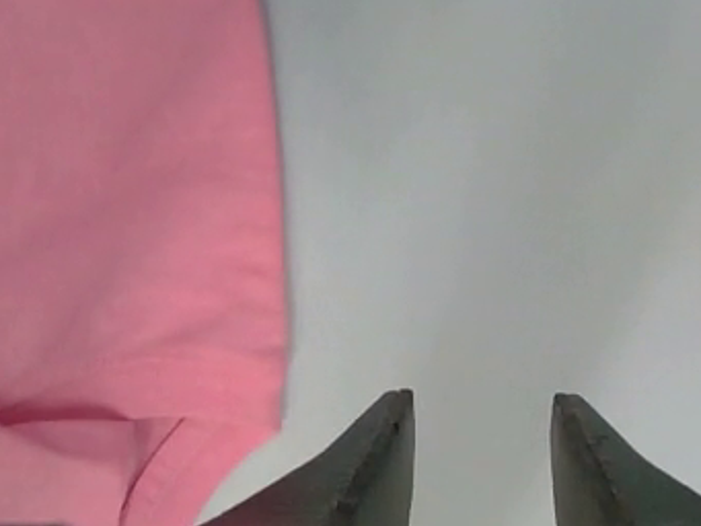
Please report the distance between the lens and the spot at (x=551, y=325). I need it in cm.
That's 28.6 centimeters.
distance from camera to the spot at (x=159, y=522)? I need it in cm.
The camera is 28.7 centimeters from the spot at (x=159, y=522).
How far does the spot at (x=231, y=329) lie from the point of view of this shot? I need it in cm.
26.4 centimeters, roughly.
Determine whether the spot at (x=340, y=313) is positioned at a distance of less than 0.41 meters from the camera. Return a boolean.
True
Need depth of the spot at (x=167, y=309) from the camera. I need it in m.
Estimated at 0.259 meters.
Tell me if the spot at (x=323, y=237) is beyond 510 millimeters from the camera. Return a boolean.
False
